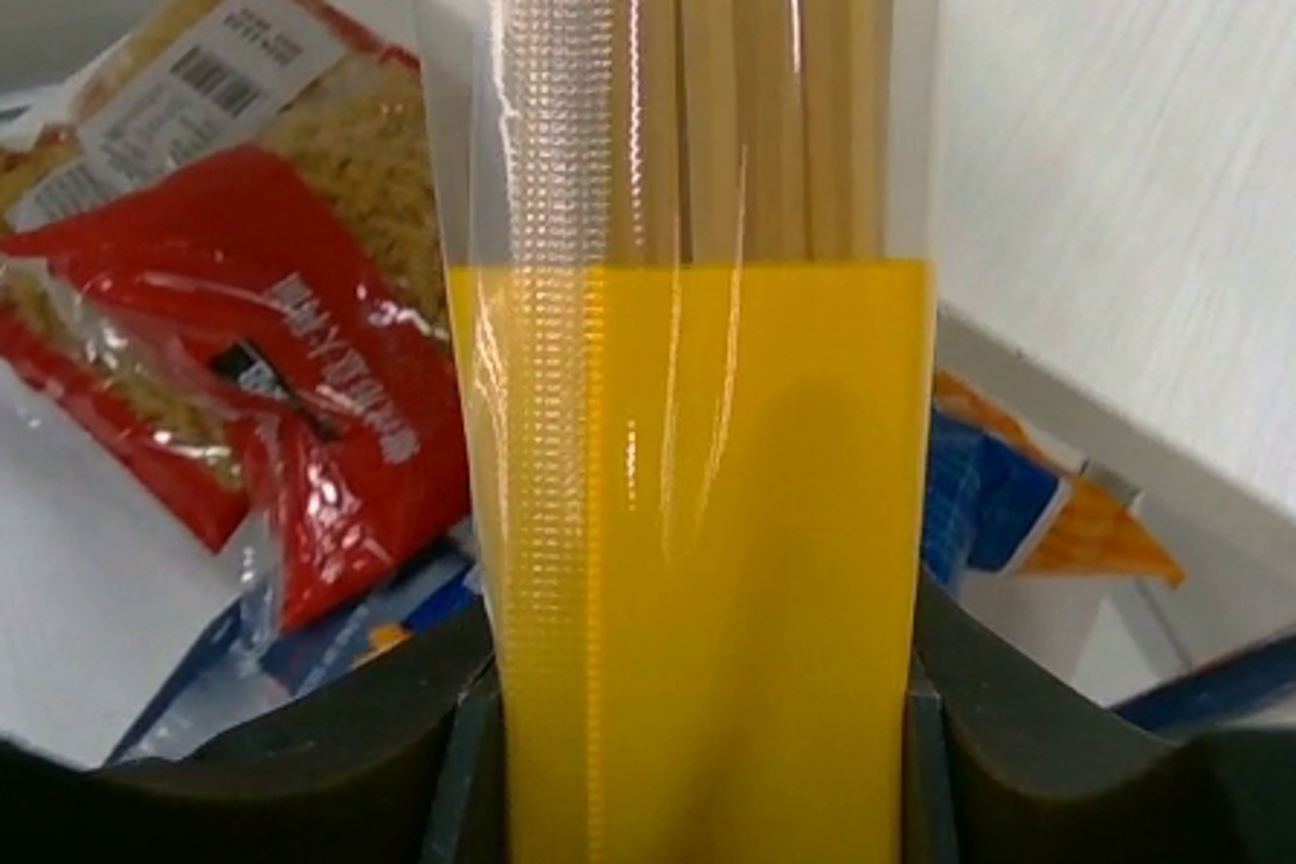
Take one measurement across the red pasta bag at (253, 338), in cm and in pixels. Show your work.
Real span ≈ 15.0 cm
Edge pixels: (141, 192), (417, 550)
Span in the image = √((417 - 141)² + (550 - 192)²) = 452 px
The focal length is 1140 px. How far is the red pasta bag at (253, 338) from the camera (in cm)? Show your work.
Depth = focal length · real span / span in the image = 1140 · 15.0 / 452 = 37.8 cm
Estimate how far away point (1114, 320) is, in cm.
19.1
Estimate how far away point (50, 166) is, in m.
0.417
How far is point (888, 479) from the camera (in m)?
0.091
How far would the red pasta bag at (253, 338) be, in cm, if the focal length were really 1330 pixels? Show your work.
Depth = focal length · real span / span in the image = 1330 · 15.0 / 452 = 44.1 cm
